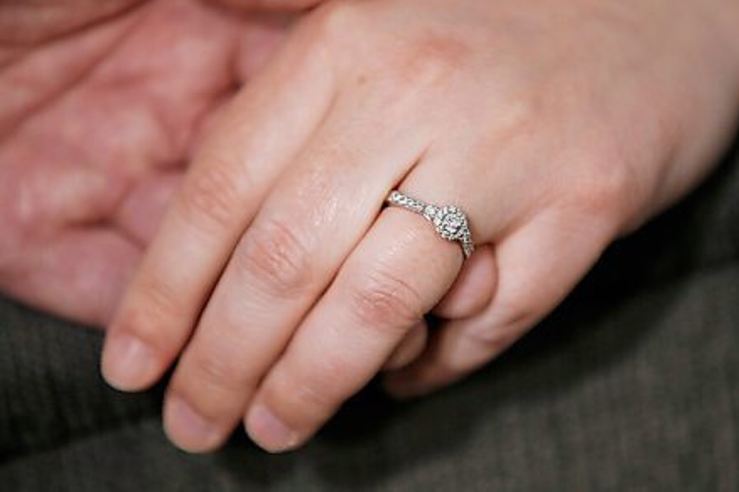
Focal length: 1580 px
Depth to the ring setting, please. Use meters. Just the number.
0.293
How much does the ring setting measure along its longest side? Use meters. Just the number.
0.018
